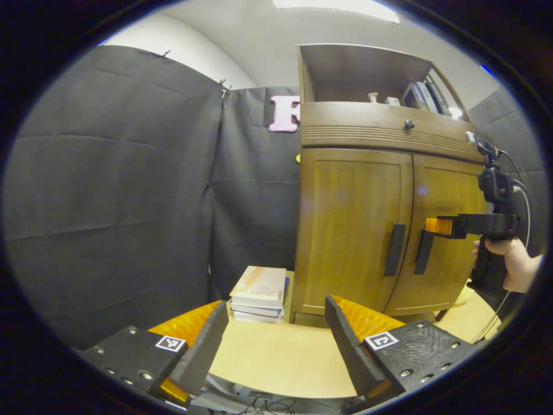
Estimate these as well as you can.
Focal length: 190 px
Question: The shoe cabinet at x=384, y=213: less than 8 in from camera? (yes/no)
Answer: No.

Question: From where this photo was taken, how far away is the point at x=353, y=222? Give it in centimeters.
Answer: 44.0 cm.

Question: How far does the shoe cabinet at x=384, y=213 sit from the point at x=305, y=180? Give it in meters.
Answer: 0.230 m.

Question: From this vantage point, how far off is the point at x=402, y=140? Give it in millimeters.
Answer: 377 mm.

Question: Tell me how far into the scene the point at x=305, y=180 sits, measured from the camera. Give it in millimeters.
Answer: 469 mm.

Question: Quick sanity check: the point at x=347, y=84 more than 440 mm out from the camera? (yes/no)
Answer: Yes.

